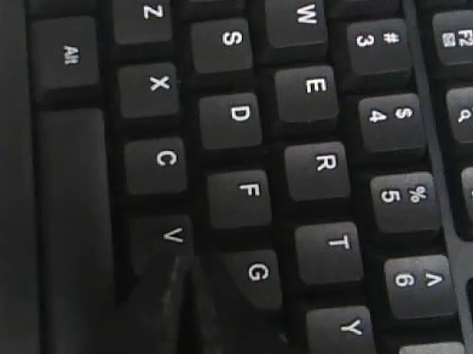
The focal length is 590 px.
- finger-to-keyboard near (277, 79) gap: 6.3cm
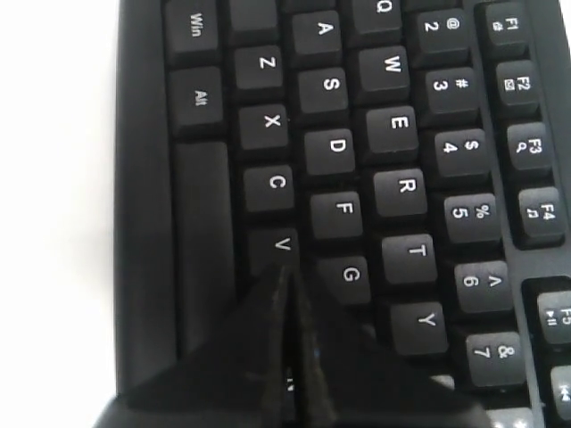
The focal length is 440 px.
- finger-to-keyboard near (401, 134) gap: 6.2cm
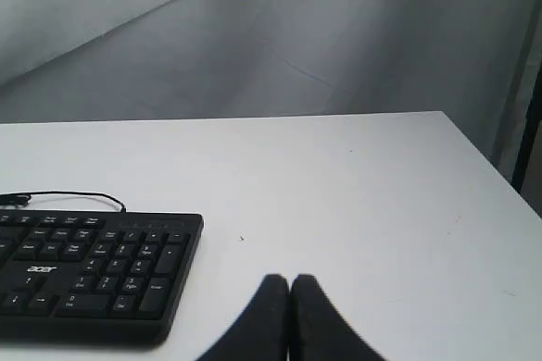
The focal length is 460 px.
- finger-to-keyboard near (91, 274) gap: 28.1cm
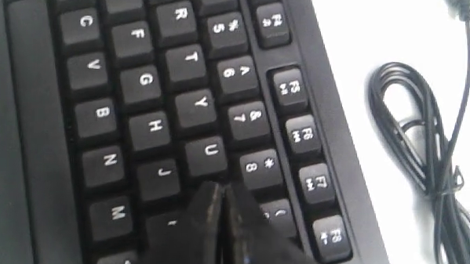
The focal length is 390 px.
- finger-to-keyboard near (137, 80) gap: 6.7cm
